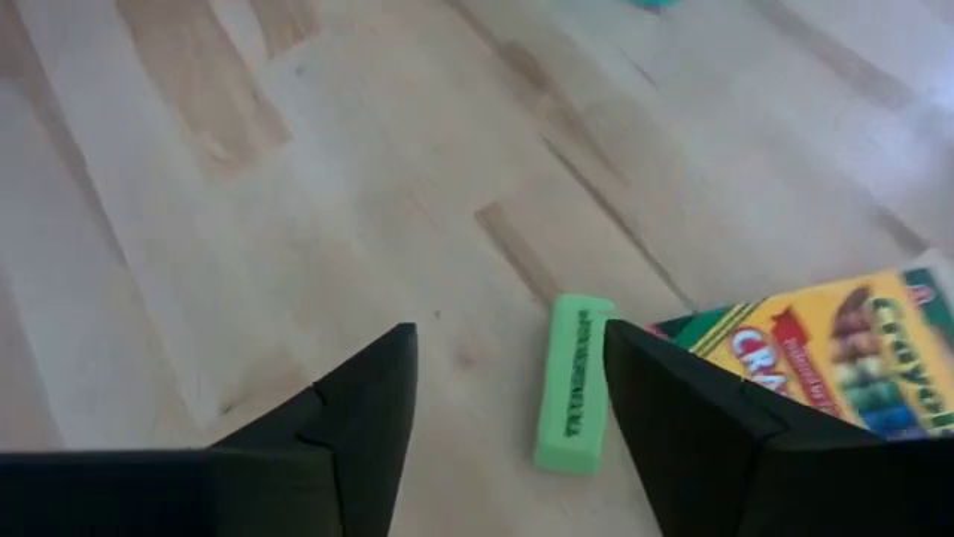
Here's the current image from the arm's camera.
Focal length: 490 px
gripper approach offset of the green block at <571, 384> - 4.3 cm
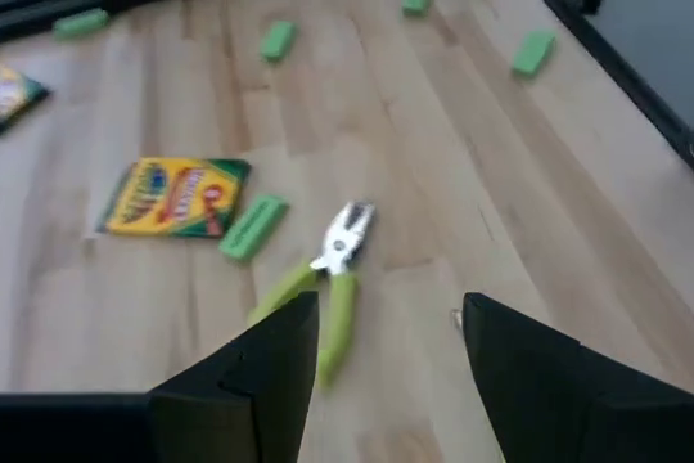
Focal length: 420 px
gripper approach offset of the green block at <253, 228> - 18.8 cm
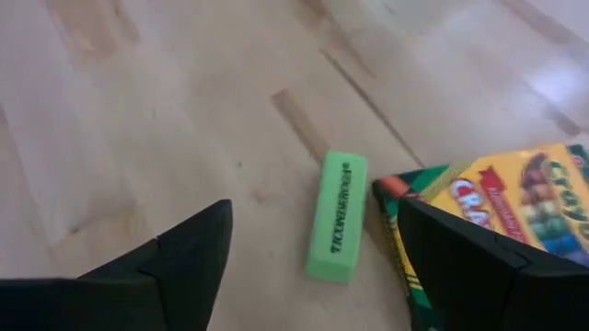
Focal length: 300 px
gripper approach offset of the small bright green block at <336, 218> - 2.3 cm
